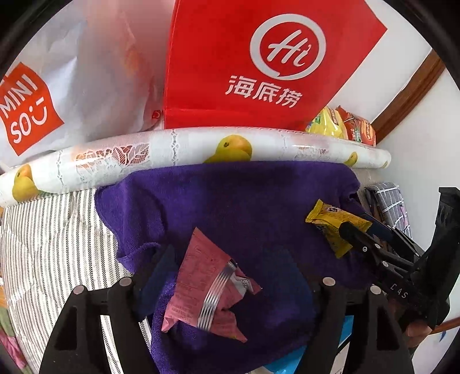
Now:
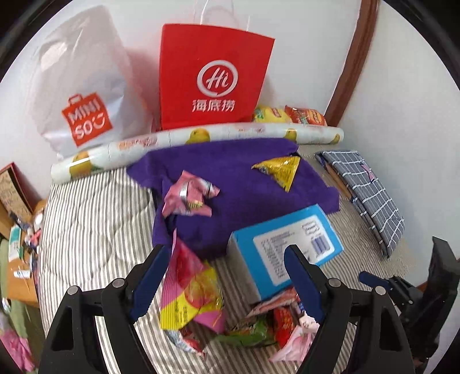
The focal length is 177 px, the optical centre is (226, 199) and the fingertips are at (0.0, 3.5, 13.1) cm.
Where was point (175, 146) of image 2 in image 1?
[182, 165]
